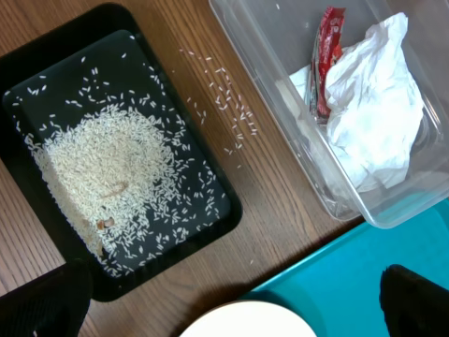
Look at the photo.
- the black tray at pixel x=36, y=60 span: 0.288m
